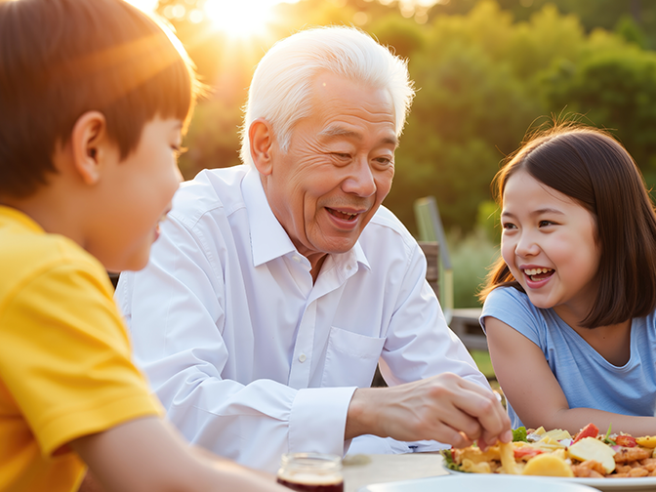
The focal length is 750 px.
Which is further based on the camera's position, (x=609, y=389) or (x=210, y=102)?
(x=210, y=102)

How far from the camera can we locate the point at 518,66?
24524 mm

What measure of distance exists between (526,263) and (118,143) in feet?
5.37

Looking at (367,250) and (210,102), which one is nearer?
(367,250)

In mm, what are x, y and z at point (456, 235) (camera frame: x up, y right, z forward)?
(202, 2523, 14720)

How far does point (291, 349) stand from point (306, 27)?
1077 mm

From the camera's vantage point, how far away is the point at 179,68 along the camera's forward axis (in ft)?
3.52

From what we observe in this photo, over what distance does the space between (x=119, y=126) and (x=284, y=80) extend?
1270mm

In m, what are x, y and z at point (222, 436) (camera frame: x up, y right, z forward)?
(-0.44, -0.24, 1.71)

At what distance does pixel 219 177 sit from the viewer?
238cm

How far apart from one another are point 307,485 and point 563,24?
25.7 metres

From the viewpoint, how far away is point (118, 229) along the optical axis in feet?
3.37

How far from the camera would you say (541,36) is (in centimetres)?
2456

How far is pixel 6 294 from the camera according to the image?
81cm

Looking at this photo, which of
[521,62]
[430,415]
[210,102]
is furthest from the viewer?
[521,62]

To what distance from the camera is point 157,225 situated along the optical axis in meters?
1.15

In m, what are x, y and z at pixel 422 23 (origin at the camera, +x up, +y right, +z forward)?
(9.35, 3.97, 31.43)

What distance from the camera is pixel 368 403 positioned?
1595 millimetres

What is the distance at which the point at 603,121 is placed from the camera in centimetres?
2119

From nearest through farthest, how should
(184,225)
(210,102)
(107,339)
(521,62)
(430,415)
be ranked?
(107,339) → (430,415) → (184,225) → (210,102) → (521,62)

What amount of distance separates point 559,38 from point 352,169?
24.3 metres

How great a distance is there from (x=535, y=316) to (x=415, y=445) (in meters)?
0.68

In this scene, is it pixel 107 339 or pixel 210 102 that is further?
pixel 210 102
